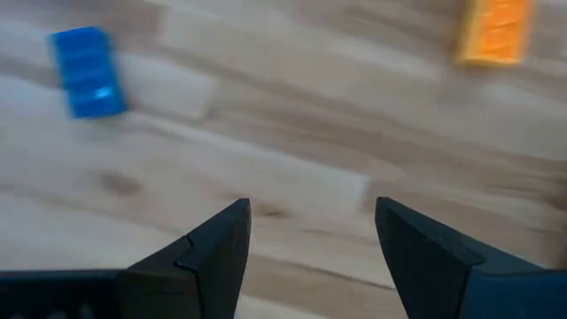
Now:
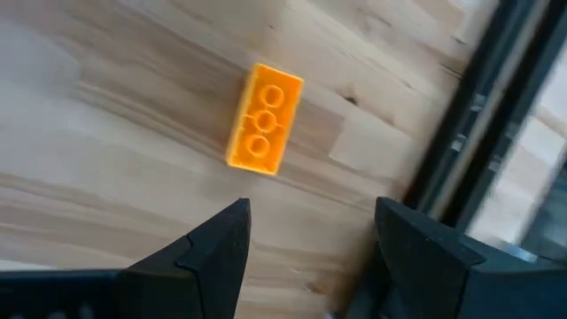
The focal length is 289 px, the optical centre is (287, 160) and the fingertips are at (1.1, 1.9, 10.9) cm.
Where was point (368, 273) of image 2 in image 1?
out of view
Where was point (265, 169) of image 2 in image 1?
[503, 57]
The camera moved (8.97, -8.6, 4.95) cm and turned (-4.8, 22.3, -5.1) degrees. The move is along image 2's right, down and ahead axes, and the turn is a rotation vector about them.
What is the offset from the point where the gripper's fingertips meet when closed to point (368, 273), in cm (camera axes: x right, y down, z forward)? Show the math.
In image 1: out of view, so can't triangulate
Estimated depth ≈ 26.7 cm
Right of the camera = (x − centre x) × depth / focal length = (368 − 287) × 26.7 / 289 = 7.5 cm
Down from the camera = (y − centre y) × depth / focal length = (273 − 160) × 26.7 / 289 = 10.4 cm
From the fingertips = (right, down, depth) − fingertips = (7.5, 10.4, 26.7) − (1.1, 1.9, 10.9) = (6.4, 8.5, 15.8) cm
Would the fingertips close on that exact spot? no
